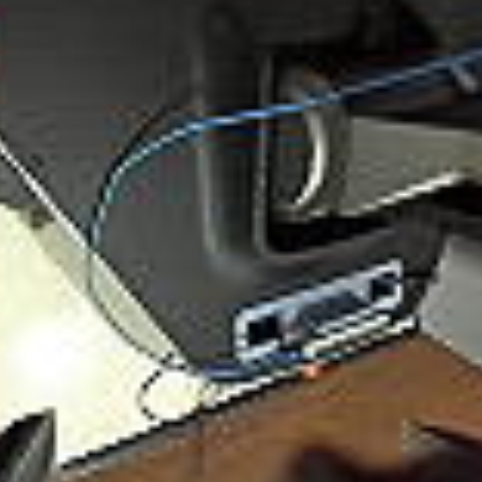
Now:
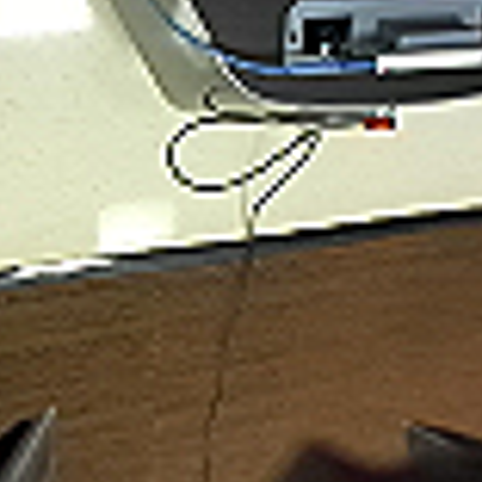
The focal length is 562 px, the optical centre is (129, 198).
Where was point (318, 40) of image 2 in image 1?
[259, 335]
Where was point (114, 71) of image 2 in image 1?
[65, 298]
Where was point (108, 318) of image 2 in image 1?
out of view
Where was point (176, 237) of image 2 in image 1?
[132, 423]
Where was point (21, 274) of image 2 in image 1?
out of view
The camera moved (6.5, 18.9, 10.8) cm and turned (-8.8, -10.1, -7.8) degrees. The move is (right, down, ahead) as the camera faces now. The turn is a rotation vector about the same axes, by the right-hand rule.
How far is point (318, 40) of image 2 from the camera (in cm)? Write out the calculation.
In image 1: (259, 335)
Lens distortion: small
Corrected for the turn = (259, 335) rotated by (8.8, 10.1, 7.8) degrees = (348, 275)
Disparity in y = 275 - 40 = 235 px
Pixels from centre = 275 - 198 = 77 px
Depth = (focal length * move down - pixels from centre * move ahead) / disparity = (562 * 18.9 - 77 * 10.8) / 235 = (10621.8 - 831.6) / 235 = 9790.2 / 235 = 41.7 cm
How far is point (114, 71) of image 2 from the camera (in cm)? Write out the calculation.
In image 1: (65, 298)
Lens distortion: small
Corrected for the turn = (65, 298) rotated by (8.8, 10.1, 7.8) degrees = (158, 208)
Disparity in y = 208 - 71 = 137 px
Pixels from centre = 208 - 198 = 10 px
Depth = (focal length * move down - pixels from centre * move ahead) / disparity = (562 * 18.9 - 10 * 10.8) / 137 = (10621.8 - 108) / 137 = 10513.8 / 137 = 76.7 cm
